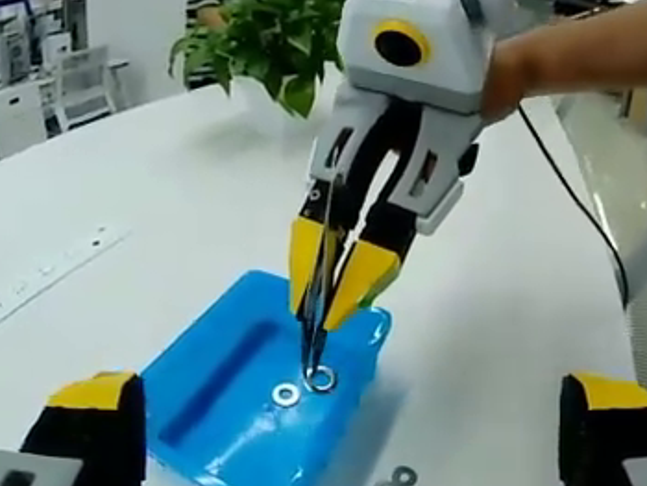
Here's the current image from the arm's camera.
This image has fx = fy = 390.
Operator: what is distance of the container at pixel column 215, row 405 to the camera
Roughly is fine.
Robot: Looks like 259 mm.
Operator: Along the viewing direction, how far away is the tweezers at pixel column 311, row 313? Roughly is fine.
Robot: It's 189 mm away.
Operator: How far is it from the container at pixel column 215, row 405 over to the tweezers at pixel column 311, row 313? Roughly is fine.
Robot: Somewhere around 131 mm.
